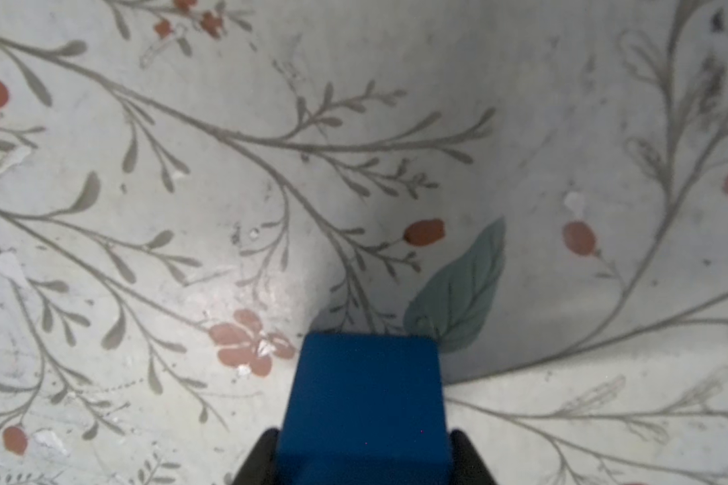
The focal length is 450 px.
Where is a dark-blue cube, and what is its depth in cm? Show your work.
Pixel: (364, 448)
Edges: (277, 446), (450, 455)
Apparent size = sqrt((450 - 277)^2 + (455 - 446)^2) = 173 px
Actual size: about 3.0 cm
Distance from the camera = focal length * actual size / apparent size = 450 * 3.0 / 173 = 7.8 cm
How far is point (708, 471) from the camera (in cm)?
11.1
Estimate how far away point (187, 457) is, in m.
0.124
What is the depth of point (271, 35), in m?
0.081
